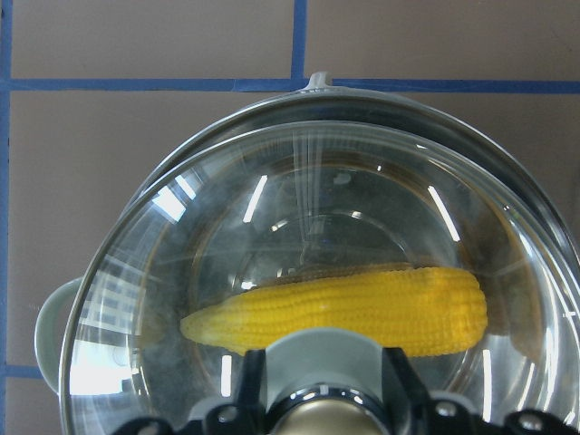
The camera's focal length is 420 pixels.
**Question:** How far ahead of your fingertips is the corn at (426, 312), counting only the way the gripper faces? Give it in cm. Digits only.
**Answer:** 7.1

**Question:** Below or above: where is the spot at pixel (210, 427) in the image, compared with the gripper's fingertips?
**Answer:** below

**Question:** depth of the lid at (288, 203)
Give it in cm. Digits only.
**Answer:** 26.7

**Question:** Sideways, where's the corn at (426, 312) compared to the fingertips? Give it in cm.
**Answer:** right: 6.1

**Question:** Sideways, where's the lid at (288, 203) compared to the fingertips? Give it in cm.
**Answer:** left: 1.5

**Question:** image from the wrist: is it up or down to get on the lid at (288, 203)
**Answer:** up

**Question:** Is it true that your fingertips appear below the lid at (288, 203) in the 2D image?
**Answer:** yes

